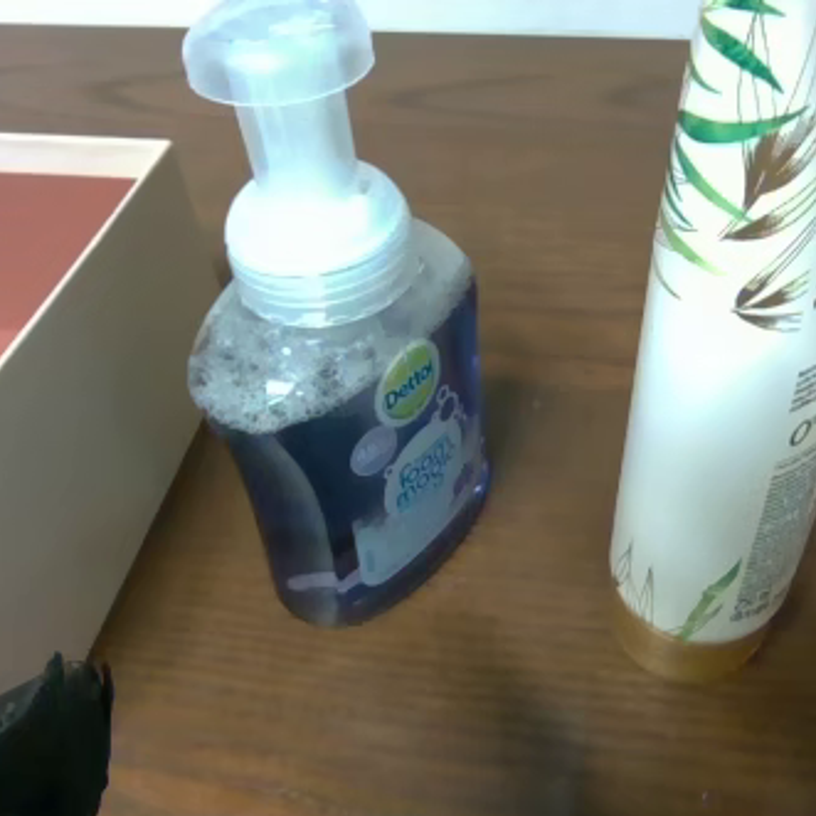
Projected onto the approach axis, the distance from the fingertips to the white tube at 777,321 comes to 6.3 cm.
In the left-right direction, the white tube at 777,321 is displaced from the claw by 4.8 cm to the right.
